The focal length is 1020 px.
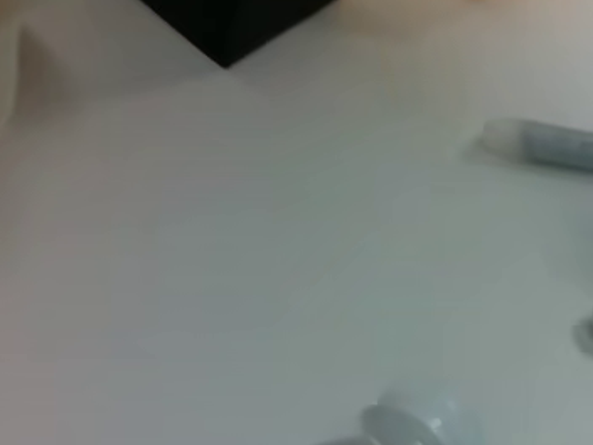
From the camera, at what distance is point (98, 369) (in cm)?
31.5

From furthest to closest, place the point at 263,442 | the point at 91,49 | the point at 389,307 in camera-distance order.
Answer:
the point at 91,49 → the point at 389,307 → the point at 263,442

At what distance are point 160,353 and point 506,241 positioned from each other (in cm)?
13.7

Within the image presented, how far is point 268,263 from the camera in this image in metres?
0.35

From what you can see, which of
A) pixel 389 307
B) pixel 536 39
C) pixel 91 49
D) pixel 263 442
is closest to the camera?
pixel 263 442

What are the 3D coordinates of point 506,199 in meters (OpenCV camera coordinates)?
(0.080, -0.009, 0.391)

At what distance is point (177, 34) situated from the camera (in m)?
0.41

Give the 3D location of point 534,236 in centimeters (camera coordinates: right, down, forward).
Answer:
(9.0, 0.5, 38.3)

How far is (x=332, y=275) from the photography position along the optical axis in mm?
354

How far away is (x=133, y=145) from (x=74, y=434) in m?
0.11

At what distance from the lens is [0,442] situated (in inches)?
11.65

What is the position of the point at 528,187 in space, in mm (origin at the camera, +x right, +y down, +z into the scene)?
(90, -14, 398)

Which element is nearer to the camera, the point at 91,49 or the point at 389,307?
the point at 389,307

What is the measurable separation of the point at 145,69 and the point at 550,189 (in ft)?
0.53

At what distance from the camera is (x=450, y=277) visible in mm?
363

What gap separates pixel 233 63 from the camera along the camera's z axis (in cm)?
40.3

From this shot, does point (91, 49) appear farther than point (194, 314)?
Yes

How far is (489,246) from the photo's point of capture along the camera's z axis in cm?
37.6

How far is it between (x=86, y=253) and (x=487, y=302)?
0.14 m

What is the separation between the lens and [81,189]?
13.96 inches

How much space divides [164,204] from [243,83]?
0.07 meters

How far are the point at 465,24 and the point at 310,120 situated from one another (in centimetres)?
9.8

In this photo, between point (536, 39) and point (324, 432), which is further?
point (536, 39)
